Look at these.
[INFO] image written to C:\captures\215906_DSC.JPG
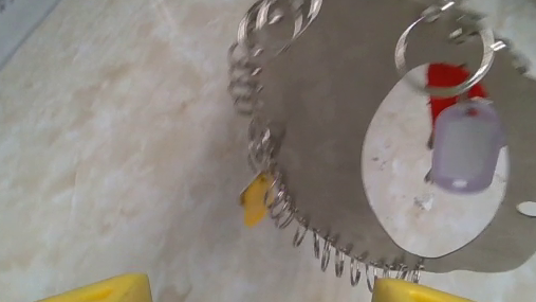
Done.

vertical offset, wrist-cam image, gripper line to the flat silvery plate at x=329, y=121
Up: 21 mm.

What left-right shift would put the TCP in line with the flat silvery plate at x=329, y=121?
Right: 21 mm.

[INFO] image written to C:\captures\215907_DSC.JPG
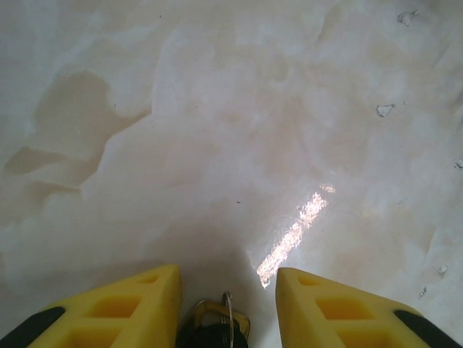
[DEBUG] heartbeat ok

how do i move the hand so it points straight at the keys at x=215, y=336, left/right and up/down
Left: 4 mm; down: 15 mm.

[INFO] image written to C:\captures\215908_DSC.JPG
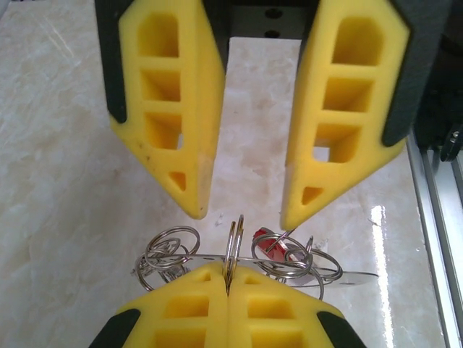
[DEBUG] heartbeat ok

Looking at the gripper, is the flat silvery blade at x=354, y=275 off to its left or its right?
Right.

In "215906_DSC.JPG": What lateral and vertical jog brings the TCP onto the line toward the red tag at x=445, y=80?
Right: 53 mm; up: 36 mm.

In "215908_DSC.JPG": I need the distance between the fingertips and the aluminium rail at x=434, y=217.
About 299 mm.

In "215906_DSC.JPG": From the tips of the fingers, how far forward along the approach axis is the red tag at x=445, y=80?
About 47 mm.

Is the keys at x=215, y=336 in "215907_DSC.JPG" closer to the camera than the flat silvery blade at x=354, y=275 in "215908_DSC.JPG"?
Yes.

